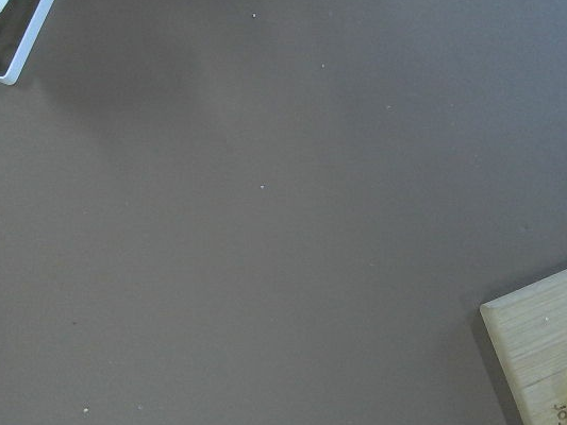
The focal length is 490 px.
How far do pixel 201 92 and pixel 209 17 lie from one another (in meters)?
0.060

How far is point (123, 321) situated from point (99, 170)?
0.113 m

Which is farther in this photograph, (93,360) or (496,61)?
(496,61)

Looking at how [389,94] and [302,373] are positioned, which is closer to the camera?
[302,373]

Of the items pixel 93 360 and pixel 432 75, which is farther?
pixel 432 75

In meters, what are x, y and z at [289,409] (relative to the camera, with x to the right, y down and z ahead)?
(0.005, 0.146, 0.366)

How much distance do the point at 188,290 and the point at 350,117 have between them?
0.598 ft

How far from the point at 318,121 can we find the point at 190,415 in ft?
0.790

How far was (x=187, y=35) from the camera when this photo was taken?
383mm

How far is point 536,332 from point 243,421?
0.749ft

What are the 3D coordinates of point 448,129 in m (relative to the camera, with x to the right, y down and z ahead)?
(0.131, -0.066, 0.396)

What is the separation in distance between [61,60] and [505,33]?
0.352m

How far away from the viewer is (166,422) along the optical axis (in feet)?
1.170

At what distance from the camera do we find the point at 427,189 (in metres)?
0.390

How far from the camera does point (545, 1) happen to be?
0.413 m

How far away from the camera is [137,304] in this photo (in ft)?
1.188

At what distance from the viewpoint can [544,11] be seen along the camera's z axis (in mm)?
412

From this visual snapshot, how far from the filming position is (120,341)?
359 millimetres

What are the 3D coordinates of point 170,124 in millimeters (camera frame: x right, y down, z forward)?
(-86, -67, 376)

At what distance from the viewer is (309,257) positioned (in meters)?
0.377

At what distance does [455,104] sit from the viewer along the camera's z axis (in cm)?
39.8
